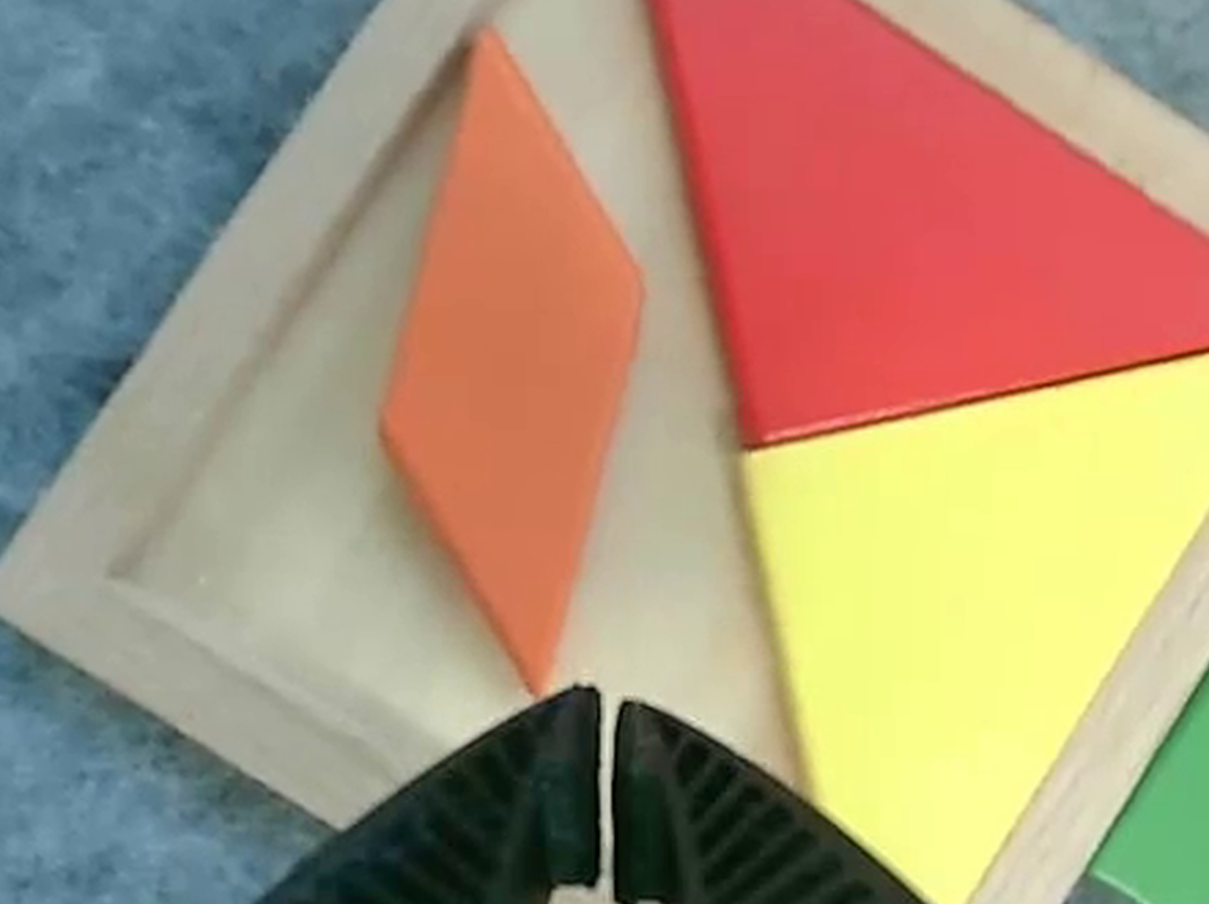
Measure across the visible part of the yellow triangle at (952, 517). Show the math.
Real span ≈ 4.2 cm
Edge pixels: (824, 438), (1134, 630)
Apparent span = sqrt((1134 - 824)^2 + (630 - 438)^2) = 365 px
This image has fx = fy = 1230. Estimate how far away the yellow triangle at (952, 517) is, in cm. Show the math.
Distance = focal length * real span / apparent span = 1230 * 4.2 / 365 = 14.2 cm
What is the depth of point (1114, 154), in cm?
14.4
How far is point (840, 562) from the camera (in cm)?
14.1
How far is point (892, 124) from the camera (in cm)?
14.2
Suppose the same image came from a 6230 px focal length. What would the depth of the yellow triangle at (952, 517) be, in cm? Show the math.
Distance = focal length * real span / apparent span = 6230 * 4.2 / 365 = 71.7 cm
